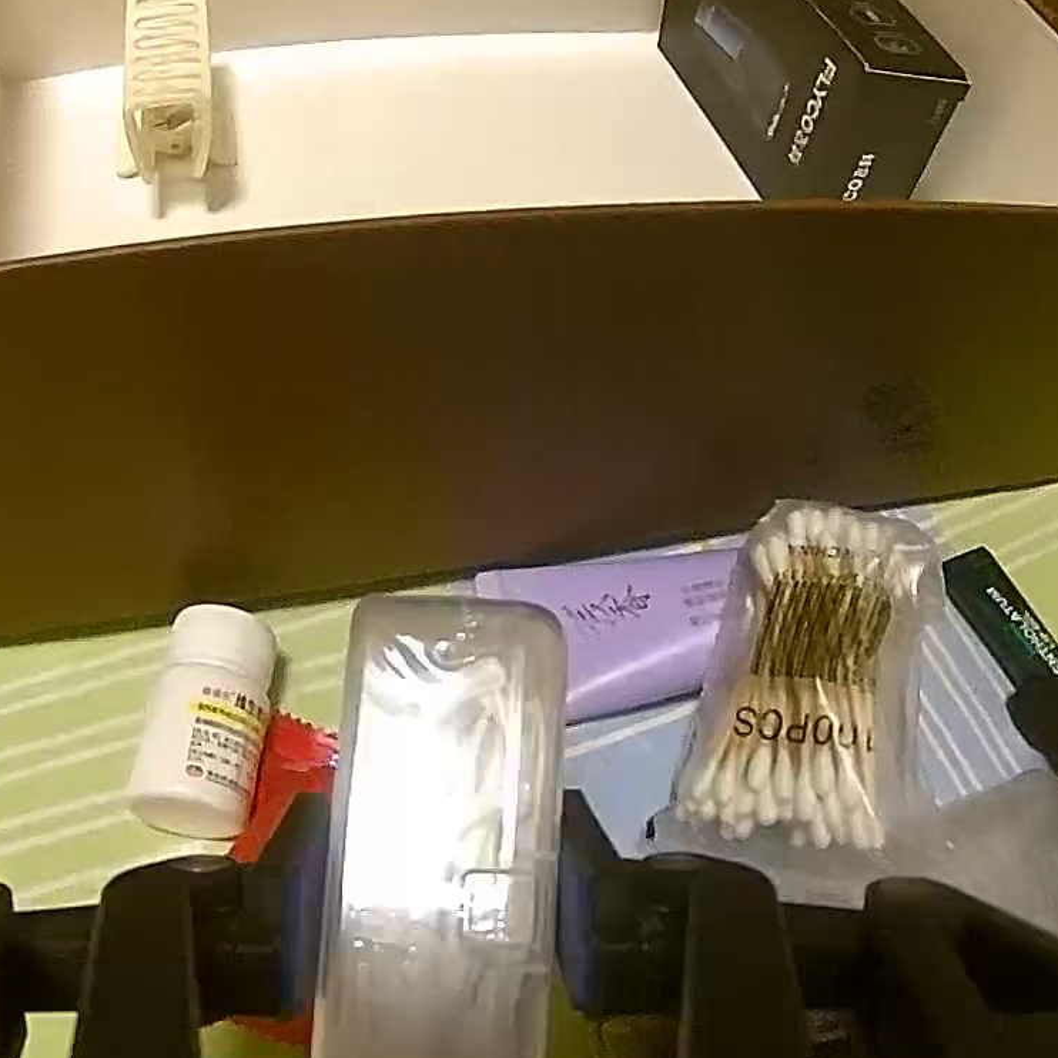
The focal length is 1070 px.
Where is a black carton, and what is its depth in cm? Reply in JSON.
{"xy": [823, 86], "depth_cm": 30.4}
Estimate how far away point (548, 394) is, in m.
0.21
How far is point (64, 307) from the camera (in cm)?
16.0
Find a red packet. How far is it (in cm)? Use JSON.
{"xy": [301, 756], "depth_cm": 23.0}
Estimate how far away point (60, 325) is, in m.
0.16
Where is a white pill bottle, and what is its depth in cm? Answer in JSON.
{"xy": [190, 774], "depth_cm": 21.2}
